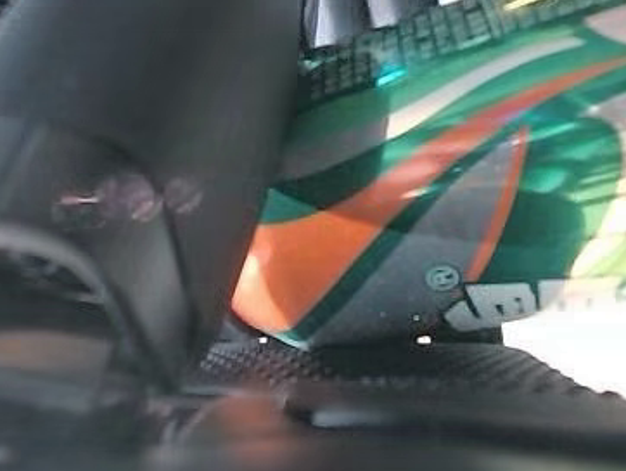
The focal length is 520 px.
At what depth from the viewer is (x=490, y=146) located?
7.4 centimetres

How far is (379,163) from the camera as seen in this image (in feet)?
0.25

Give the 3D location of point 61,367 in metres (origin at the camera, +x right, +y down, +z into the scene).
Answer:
(-0.026, 0.013, 0.054)

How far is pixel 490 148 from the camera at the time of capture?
2.91 inches

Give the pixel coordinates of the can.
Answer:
[597, 167]

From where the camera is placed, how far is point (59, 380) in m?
0.05

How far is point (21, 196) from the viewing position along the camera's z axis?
0.05m

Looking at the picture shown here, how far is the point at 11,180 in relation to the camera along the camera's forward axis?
0.05m

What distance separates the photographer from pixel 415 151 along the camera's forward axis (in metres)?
0.07

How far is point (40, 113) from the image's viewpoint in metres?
0.05
